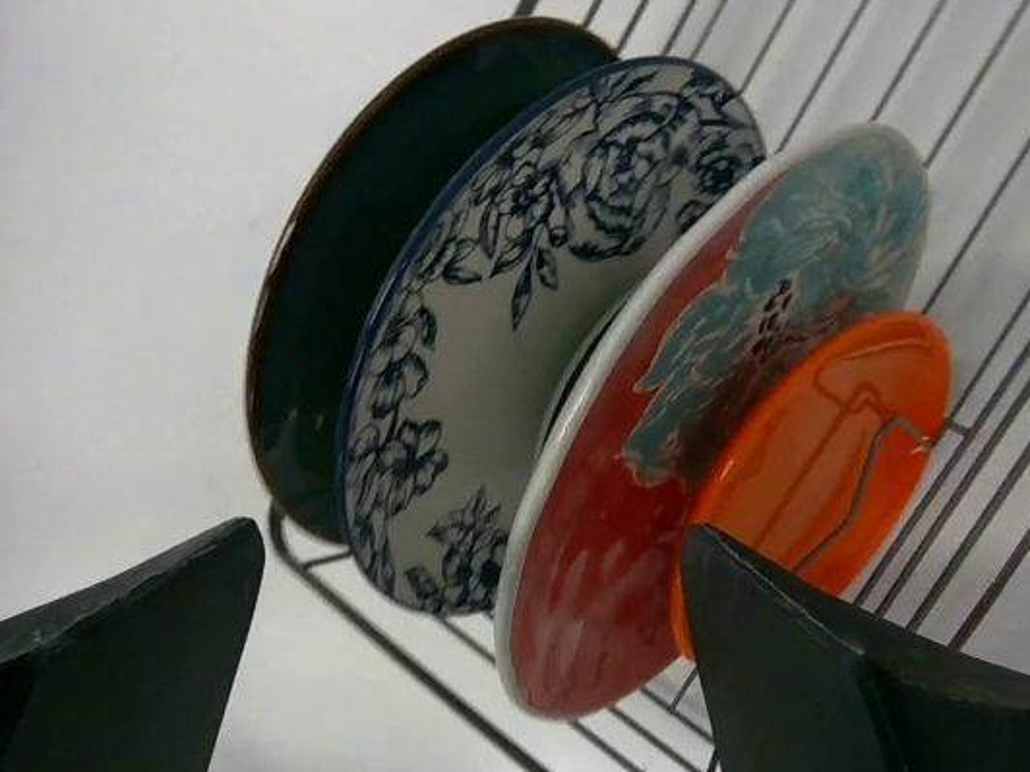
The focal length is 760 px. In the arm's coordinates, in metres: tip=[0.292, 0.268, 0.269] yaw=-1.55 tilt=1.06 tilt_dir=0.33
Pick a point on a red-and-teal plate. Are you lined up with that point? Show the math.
Red-and-teal plate: at (636, 548)
Where the gripper would land if it went straight down: (651, 537)
Offset right in the image ≈ -0.005 m
Offset up in the image ≈ -0.003 m
Image right, in the arm's axes = (cos(yaw), sin(yaw)) = (cos(-1.55), sin(-1.55)) = (0.021, -1.000)
Image up, in the arm's axes = (-sin(yaw), cos(yaw)) = (1.000, 0.021)
Move = offset right * image right + offset up * image up = -0.005 * (0.021, -1.000) + (-0.003) * (1.000, 0.021) = (-0.003, 0.005) m
Goal = tip + move = (0.292, 0.268) + (-0.003, 0.005) = (0.289, 0.273) m
Length of the move = sqrt((-0.003)^2 + 0.005^2) = 0.006 m
Lined up (within 0.02 m)? 0.006 < 0.02, so yes
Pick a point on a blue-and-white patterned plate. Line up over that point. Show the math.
Blue-and-white patterned plate: at (481, 335)
Where the gripper would land if it went straight down: (651, 537)
Offset right in the image ≈ -0.044 m
Offset up in the image ≈ 0.065 m
Image right, in the arm's axes = (cos(yaw), sin(yaw)) = (cos(-1.55), sin(-1.55)) = (0.021, -1.000)
Image up, in the arm's axes = (-sin(yaw), cos(yaw)) = (1.000, 0.021)
Move = offset right * image right + offset up * image up = -0.044 * (0.021, -1.000) + 0.065 * (1.000, 0.021) = (0.064, 0.045) m
Goal = tip + move = (0.292, 0.268) + (0.064, 0.045) = (0.356, 0.313) m
Length of the move = sqrt(0.064^2 + 0.045^2) = 0.078 m
Lined up before moving (within 0.02 m)? 0.078 >= 0.02, so no
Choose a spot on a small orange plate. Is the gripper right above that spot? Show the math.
Small orange plate: at (829, 461)
Where the gripper would land if it went straight down: (651, 537)
Offset right in the image ≈ 0.053 m
Offset up in the image ≈ 0.026 m
Image right, in the arm's axes = (cos(yaw), sin(yaw)) = (cos(-1.55), sin(-1.55)) = (0.021, -1.000)
Image up, in the arm's axes = (-sin(yaw), cos(yaw)) = (1.000, 0.021)
Move = offset right * image right + offset up * image up = 0.053 * (0.021, -1.000) + 0.026 * (1.000, 0.021) = (0.027, -0.052) m
Goal = tip + move = (0.292, 0.268) + (0.027, -0.052) = (0.319, 0.216) m
Length of the move = sqrt(0.027^2 + (-0.052)^2) = 0.059 m
Lined up (within 0.02 m)? 0.059 >= 0.02, so no
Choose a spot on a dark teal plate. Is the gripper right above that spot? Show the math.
Dark teal plate: at (368, 258)
Where the gripper would land if it went straight down: (651, 537)
Offset right in the image ≈ -0.058 m
Offset up in the image ≈ 0.081 m
Image right, in the arm's axes = (cos(yaw), sin(yaw)) = (cos(-1.55), sin(-1.55)) = (0.021, -1.000)
Image up, in the arm's axes = (-sin(yaw), cos(yaw)) = (1.000, 0.021)
Move = offset right * image right + offset up * image up = -0.058 * (0.021, -1.000) + 0.081 * (1.000, 0.021) = (0.080, 0.060) m
Goal = tip + move = (0.292, 0.268) + (0.080, 0.060) = (0.372, 0.328) m
Length of the move = sqrt(0.080^2 + 0.060^2) = 0.100 m
Lined up (within 0.02 m)? 0.100 >= 0.02, so no
